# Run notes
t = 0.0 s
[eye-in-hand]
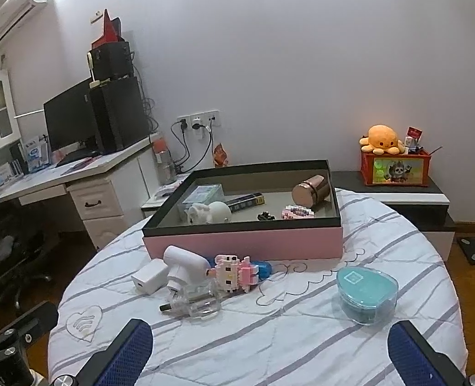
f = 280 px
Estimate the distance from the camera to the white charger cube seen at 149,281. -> about 34.7 centimetres
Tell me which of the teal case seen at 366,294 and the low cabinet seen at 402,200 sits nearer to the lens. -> the teal case
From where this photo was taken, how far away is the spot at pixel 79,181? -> about 122.8 centimetres
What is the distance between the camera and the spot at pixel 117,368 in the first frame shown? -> about 7.5 centimetres
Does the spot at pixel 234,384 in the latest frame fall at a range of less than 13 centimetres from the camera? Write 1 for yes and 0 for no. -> 0
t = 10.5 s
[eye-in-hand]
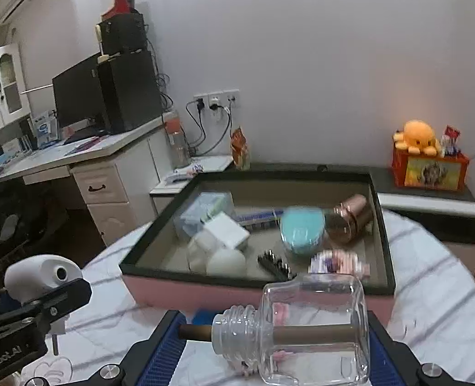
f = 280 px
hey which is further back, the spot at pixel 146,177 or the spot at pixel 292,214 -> the spot at pixel 146,177
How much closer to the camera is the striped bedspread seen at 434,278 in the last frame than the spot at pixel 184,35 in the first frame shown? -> 111.0 centimetres
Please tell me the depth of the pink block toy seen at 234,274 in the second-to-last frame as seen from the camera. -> about 32.3 centimetres
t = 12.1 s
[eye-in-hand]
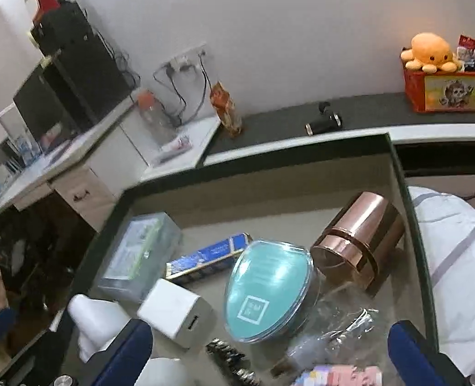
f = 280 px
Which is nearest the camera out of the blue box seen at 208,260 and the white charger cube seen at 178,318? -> the white charger cube
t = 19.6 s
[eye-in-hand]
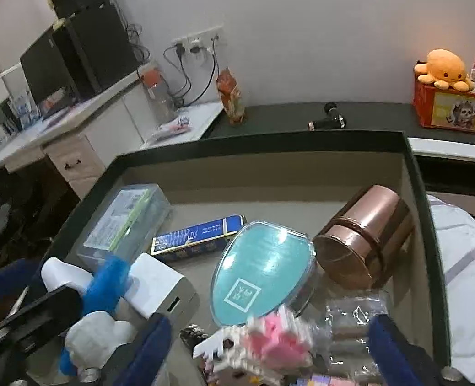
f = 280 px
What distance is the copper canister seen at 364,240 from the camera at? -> about 14.1 centimetres
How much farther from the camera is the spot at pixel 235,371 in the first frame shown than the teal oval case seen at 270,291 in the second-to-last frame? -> 6.1 centimetres
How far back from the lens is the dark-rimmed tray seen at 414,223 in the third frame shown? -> about 13.6 centimetres
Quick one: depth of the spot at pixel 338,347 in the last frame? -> about 11.8 centimetres
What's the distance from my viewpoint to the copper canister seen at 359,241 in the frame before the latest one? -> about 15.5 centimetres
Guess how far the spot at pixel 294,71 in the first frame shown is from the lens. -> about 132.1 centimetres
